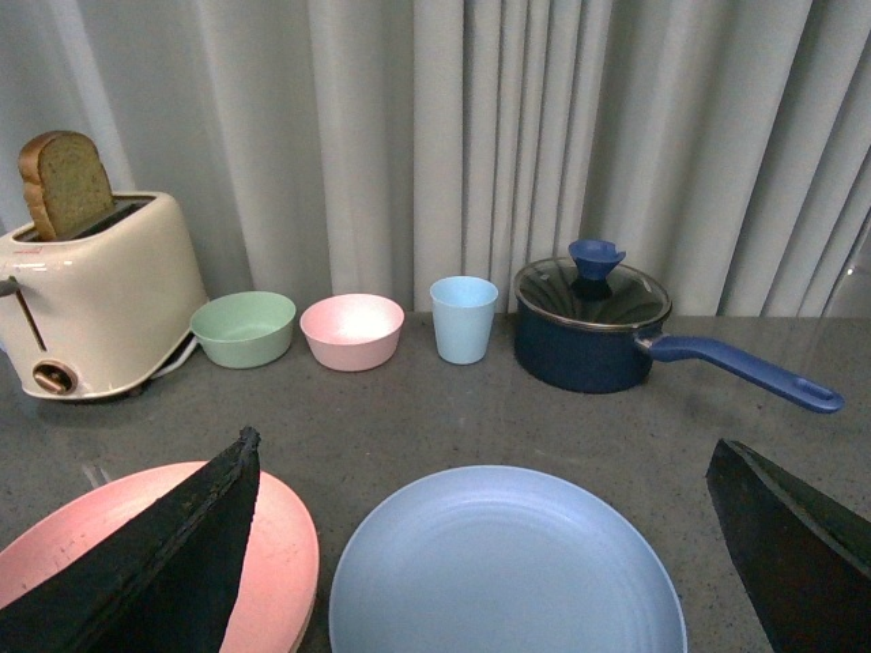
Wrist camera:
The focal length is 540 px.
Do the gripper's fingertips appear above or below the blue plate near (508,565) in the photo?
The gripper's fingertips appear above the blue plate near (508,565) in the photo.
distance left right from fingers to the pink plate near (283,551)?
About 11.5 cm left.
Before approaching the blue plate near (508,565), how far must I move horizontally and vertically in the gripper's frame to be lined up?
Move 4.3 cm right and 26.7 cm down.
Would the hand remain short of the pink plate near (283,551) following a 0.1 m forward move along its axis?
Yes.
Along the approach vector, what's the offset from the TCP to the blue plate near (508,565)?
Roughly 17.5 cm ahead of the tips.
